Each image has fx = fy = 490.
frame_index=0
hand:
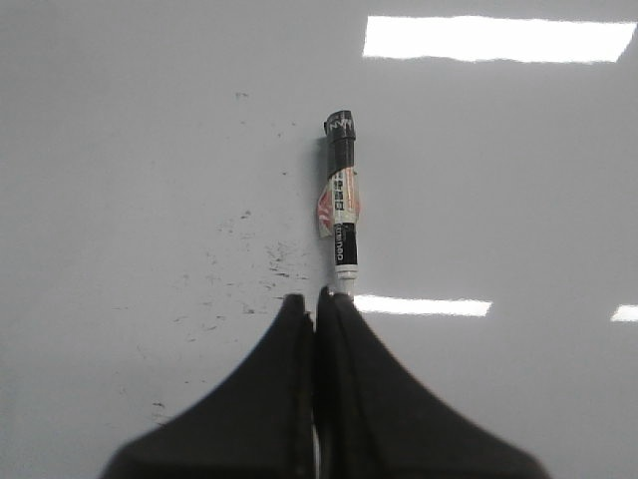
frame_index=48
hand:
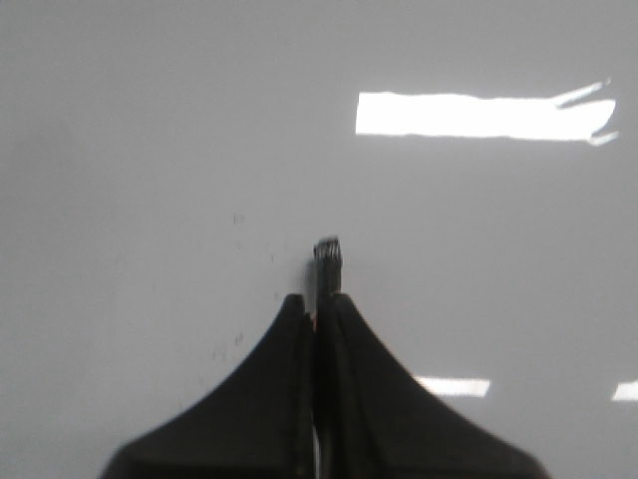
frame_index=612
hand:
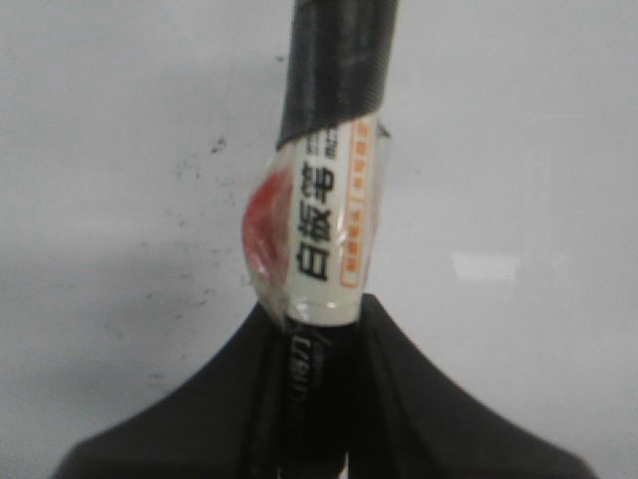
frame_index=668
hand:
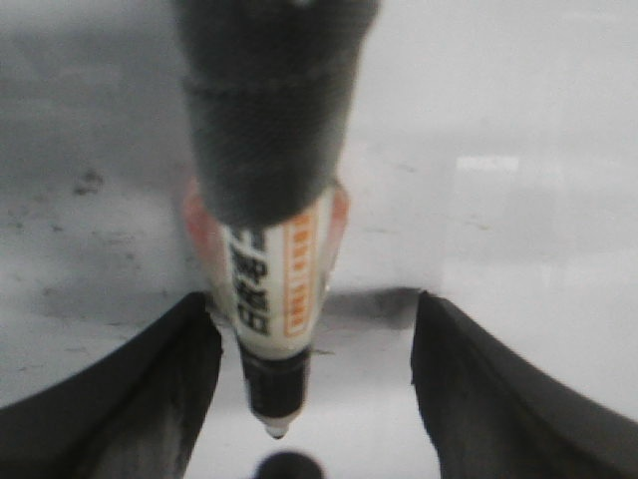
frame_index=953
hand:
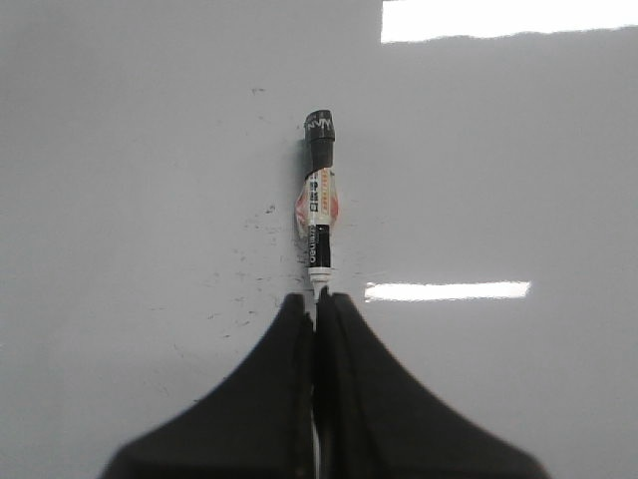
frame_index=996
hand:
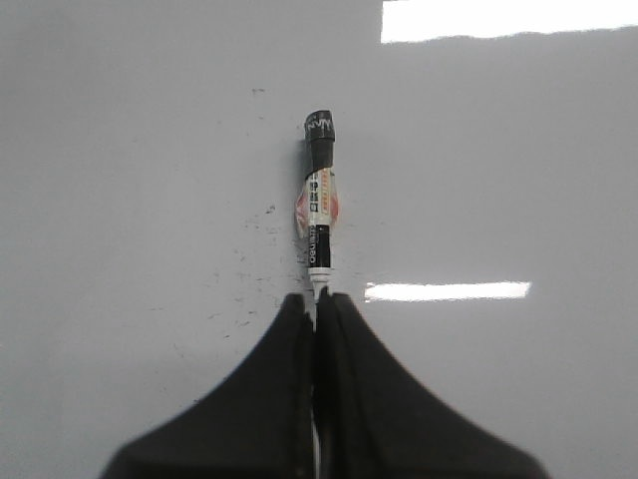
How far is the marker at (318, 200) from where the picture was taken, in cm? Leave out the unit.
30.9

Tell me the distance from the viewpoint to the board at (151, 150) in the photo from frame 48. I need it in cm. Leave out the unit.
42.1

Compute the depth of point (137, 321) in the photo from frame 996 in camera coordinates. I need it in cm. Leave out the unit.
33.4

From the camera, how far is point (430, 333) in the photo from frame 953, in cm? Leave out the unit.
32.9

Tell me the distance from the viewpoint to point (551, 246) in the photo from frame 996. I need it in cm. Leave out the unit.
34.0

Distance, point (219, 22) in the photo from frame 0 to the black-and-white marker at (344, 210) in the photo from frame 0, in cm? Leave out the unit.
17.9

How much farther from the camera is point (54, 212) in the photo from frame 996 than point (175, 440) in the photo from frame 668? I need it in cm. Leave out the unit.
25.8

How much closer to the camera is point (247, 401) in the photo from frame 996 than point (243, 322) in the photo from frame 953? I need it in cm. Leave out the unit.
26.1

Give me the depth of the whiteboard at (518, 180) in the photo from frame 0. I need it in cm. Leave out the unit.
36.3

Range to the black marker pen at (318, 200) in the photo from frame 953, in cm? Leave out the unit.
32.2

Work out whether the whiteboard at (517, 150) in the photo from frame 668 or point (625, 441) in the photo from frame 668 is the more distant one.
whiteboard at (517, 150) in the photo from frame 668

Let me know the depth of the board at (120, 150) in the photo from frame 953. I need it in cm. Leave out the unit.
35.9

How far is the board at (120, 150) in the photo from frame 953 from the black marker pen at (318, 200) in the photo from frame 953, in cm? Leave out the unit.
15.4

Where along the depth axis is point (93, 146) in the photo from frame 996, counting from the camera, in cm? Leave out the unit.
36.0

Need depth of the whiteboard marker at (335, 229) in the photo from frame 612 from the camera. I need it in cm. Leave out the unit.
9.4

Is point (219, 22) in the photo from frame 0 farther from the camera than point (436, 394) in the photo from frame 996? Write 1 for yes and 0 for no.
1

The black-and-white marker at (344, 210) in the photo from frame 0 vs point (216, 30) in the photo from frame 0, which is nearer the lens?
black-and-white marker at (344, 210) in the photo from frame 0

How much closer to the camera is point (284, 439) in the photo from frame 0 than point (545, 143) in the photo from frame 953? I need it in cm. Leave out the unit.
29.2

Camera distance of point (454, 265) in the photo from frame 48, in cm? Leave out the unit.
40.5

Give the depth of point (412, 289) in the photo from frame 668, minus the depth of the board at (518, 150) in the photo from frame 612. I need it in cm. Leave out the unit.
-7.5

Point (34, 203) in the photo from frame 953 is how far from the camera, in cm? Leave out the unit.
35.1

